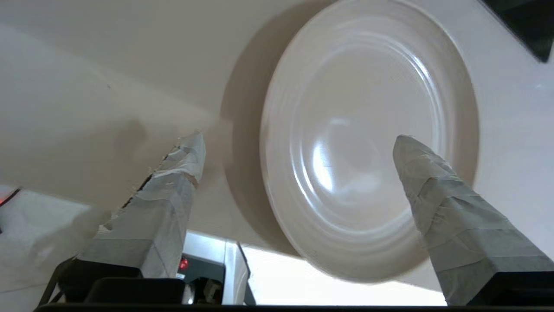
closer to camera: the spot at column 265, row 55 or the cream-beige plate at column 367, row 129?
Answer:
spot at column 265, row 55
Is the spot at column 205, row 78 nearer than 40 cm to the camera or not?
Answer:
yes
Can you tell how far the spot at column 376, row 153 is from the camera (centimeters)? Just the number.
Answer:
22.5
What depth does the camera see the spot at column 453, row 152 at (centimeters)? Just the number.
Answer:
25.2
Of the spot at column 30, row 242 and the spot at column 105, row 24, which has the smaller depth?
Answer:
spot at column 105, row 24
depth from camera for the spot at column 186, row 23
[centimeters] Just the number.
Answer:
15.9
